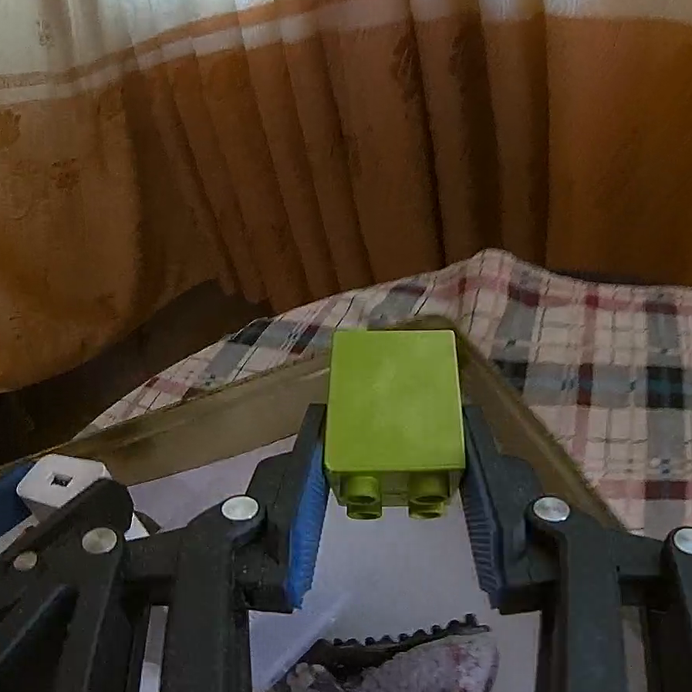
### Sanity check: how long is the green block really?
I'd put the green block at 43 millimeters.

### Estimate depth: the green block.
The camera is 101 millimeters from the green block.

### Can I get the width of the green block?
Around 31 millimeters across.

